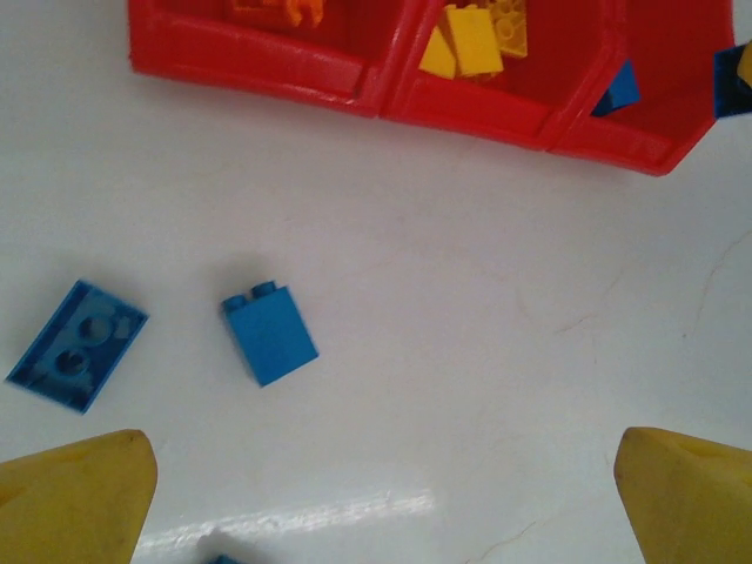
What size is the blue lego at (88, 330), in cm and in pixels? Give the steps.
Physical span ≈ 4.7 cm
Edges: (45, 396), (112, 295)
Span in pixels = √((112 − 45)² + (396 − 295)²) = 121 px
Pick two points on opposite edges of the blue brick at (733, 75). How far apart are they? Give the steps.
Physical span ≈ 2.9 cm
Edges: (733, 48), (733, 114)
Span in pixels = 114 − 48 = 66 px
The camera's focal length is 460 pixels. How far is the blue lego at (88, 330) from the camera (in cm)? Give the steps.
Depth = focal length × physical span ÷ span in pixels = 460 × 4.7 ÷ 121 = 17.9 cm
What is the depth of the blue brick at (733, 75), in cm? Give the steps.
Depth = focal length × physical span ÷ span in pixels = 460 × 2.9 ÷ 66 = 20.2 cm
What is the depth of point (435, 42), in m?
0.258
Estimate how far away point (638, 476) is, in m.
0.086
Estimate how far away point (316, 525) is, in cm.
25.1
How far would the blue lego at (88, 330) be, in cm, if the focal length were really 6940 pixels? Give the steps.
Depth = focal length × physical span ÷ span in pixels = 6940 × 4.7 ÷ 121 = 269.6 cm
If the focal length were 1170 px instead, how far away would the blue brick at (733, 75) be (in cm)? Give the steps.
Depth = focal length × physical span ÷ span in pixels = 1170 × 2.9 ÷ 66 = 51.4 cm
